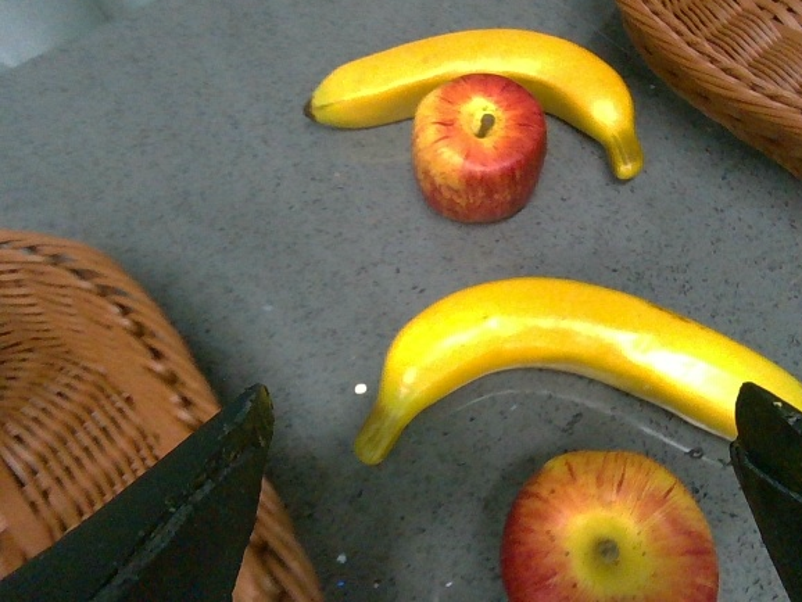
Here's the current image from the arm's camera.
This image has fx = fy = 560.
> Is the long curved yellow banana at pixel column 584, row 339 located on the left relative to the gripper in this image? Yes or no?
No.
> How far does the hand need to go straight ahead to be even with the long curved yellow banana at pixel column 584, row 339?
About 104 mm.
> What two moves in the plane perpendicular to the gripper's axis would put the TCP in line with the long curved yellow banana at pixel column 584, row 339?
48 mm to the right, then 64 mm down.
